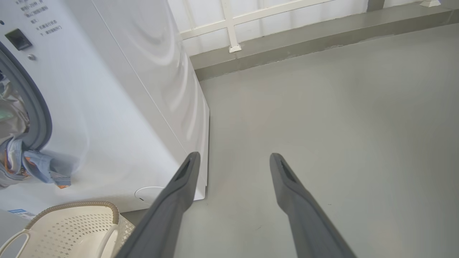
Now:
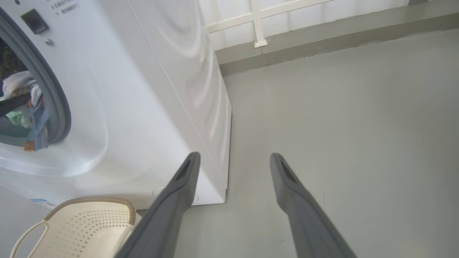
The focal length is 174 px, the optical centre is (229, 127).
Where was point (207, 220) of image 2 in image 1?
[189, 216]
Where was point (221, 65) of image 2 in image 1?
[197, 70]
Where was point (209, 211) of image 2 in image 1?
[191, 207]
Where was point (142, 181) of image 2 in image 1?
[124, 182]
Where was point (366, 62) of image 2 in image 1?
[329, 64]
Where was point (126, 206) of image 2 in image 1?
[110, 209]
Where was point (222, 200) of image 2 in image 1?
[202, 197]
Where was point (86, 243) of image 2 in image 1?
[69, 249]
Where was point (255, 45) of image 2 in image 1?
[230, 50]
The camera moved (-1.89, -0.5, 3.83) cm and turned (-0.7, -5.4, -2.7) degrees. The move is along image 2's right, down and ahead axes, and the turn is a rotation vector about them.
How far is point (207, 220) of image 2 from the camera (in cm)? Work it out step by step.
Match in image 1: (189, 216)
Lens distortion: small
With the camera's turn undone = (189, 216) rotated by (0.7, 5.4, 2.7) degrees = (202, 210)
Parallax in y = 210 - 220 = -10 px
Pixels from centre = 210 - 127 = 83 px
Depth = (focal length * move down - pixels from centre * move ahead) / parallax = (174 * (-0.5) - 83 * 3.83) / (-10) = (-87 - 317.89) / (-10) = -404.89 / (-10) = 40.5 cm
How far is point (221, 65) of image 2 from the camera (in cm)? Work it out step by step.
Match in image 1: (197, 70)
Lens distortion: small
With the camera's turn undone = (197, 70) rotated by (0.7, 5.4, 2.7) degrees = (216, 67)
Parallax in x = 216 - 221 = -5 px, too small to triangulate
Estimated depth ~ 86.3 cm
